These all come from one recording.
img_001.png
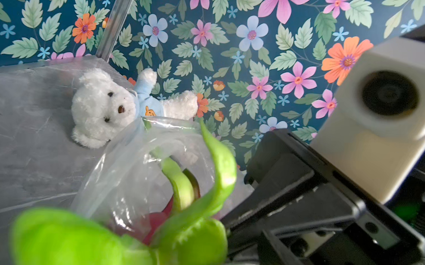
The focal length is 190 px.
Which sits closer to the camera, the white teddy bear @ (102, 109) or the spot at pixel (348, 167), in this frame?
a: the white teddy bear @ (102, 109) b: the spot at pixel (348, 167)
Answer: b
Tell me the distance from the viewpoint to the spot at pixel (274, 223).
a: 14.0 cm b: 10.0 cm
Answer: b
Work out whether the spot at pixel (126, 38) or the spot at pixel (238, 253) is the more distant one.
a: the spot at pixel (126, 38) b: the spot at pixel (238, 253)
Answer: a
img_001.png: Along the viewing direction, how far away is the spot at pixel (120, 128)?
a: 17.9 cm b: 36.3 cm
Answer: b
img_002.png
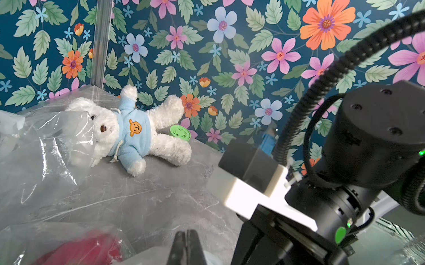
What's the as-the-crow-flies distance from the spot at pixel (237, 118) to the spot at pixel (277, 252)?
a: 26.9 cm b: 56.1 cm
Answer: b
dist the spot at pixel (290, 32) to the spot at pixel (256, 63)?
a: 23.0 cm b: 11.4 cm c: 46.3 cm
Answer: b
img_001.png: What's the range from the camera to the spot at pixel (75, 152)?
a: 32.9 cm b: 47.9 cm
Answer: a
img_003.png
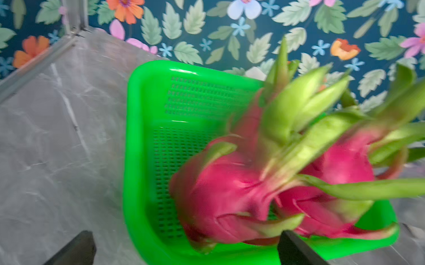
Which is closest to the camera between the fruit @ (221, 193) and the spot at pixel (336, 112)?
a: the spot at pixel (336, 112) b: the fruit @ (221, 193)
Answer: a
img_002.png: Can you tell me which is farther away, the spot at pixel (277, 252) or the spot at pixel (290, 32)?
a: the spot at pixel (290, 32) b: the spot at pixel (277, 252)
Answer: a
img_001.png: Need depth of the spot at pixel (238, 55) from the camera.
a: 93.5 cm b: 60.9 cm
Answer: b
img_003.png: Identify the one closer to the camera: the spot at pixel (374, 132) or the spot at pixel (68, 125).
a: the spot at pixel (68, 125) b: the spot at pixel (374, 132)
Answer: b
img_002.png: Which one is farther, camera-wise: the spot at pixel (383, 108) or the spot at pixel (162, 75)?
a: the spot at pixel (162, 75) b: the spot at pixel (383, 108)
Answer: a
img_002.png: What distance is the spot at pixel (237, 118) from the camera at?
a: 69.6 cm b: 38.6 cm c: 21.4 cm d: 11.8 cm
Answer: a
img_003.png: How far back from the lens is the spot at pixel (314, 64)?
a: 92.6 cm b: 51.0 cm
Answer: b
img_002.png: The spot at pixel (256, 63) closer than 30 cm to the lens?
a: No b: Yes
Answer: a
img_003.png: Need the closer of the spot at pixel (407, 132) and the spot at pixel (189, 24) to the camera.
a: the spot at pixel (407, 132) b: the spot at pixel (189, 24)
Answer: a
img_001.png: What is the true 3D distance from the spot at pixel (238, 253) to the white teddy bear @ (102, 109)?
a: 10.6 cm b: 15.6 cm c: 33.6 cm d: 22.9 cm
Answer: c
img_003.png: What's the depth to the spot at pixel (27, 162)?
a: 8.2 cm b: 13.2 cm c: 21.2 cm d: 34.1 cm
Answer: c
